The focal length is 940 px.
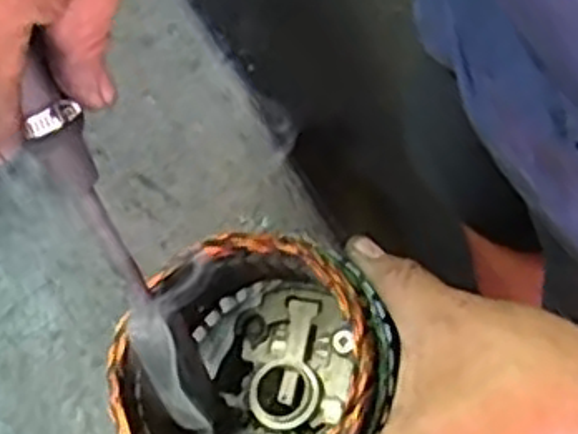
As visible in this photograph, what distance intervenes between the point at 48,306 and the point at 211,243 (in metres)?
0.165

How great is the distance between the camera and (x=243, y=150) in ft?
1.946

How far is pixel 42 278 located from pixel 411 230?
824 millimetres

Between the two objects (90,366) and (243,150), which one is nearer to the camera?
(90,366)

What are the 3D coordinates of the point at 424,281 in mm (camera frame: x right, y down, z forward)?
(59, 28, 408)

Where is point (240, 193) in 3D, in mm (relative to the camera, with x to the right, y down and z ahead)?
(-30, -14, 579)

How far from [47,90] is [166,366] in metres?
0.136

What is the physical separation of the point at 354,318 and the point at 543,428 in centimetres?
8.9

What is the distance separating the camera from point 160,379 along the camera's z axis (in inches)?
16.23

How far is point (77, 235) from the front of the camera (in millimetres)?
565

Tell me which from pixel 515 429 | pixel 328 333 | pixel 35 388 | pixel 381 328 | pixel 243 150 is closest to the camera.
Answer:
pixel 515 429

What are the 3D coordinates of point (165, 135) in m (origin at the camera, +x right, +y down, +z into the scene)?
(-0.078, -0.051, 0.594)

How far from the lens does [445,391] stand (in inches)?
14.98

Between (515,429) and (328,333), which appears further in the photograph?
(328,333)

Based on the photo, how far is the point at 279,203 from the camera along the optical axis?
1.881ft

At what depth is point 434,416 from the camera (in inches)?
14.88

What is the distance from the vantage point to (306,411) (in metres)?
0.457

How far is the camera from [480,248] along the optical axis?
1.051 m

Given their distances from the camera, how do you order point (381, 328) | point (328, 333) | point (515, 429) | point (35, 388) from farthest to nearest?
point (35, 388) → point (328, 333) → point (381, 328) → point (515, 429)

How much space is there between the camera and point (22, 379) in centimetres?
53.5

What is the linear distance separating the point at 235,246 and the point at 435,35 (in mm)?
290

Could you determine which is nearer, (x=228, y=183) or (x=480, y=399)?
(x=480, y=399)

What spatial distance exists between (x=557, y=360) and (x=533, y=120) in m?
0.209
